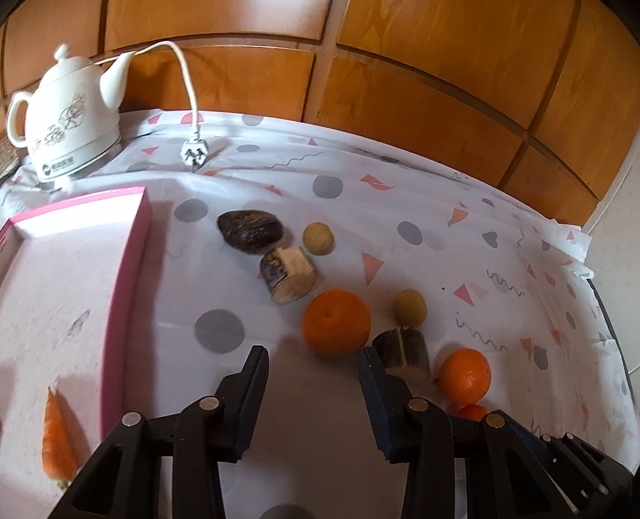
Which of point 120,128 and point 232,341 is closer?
point 232,341

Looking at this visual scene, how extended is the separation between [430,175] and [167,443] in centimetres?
44.2

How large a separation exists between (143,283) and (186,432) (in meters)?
0.129

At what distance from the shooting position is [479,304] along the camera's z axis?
0.228 metres

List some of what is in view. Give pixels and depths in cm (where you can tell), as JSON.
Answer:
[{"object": "dark avocado-like fruit", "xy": [249, 230], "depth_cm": 17.8}, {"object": "white kettle", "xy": [68, 118]}, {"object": "carrot", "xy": [57, 439]}, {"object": "pink tray", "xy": [125, 283], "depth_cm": 13.0}]

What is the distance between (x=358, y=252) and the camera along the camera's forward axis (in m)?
0.229

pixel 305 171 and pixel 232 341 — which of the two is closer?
pixel 232 341

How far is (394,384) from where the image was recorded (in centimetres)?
8.6

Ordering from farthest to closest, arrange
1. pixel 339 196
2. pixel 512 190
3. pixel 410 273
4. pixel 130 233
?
1. pixel 512 190
2. pixel 339 196
3. pixel 410 273
4. pixel 130 233

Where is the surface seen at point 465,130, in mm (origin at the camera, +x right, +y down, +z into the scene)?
(243, -221, 361)

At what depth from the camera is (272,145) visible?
33.7cm

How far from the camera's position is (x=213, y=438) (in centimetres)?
6.0

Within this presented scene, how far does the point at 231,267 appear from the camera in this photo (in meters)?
0.181

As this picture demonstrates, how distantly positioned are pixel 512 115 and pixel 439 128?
0.153m

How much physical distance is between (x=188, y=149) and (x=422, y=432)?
318mm

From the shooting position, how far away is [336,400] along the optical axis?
136mm

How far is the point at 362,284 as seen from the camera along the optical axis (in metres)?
0.206

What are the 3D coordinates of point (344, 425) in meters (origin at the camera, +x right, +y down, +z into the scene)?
(0.014, 0.091, 0.125)
